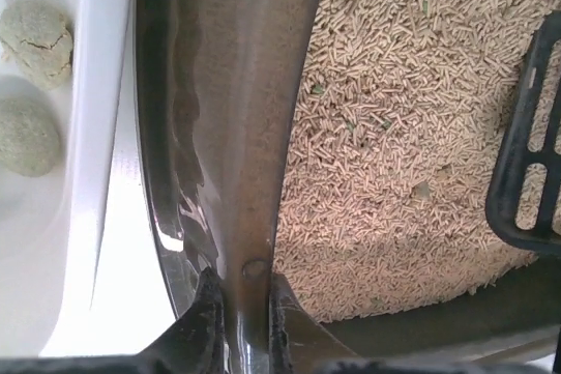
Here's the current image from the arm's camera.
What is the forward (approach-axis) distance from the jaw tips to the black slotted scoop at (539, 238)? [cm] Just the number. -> 2.9
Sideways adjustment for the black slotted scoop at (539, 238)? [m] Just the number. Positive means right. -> +0.128
